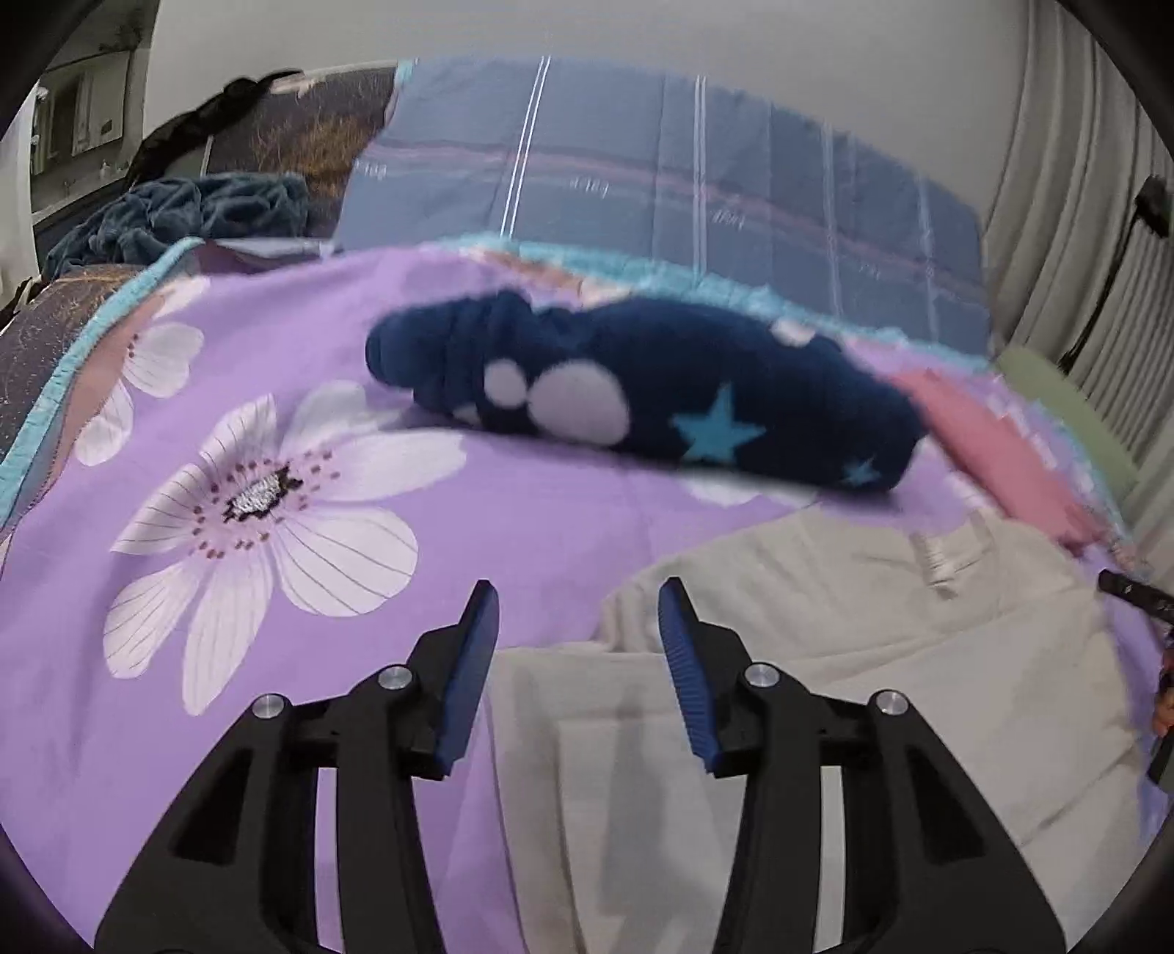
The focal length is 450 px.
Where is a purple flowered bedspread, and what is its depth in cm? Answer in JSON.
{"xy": [258, 518], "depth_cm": 19.7}
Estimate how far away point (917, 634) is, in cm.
16.1
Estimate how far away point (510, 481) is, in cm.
23.4
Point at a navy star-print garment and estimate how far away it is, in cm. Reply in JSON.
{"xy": [654, 379], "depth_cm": 23.6}
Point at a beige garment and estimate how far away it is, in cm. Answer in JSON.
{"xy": [617, 826], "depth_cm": 10.5}
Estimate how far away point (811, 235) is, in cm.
71.0
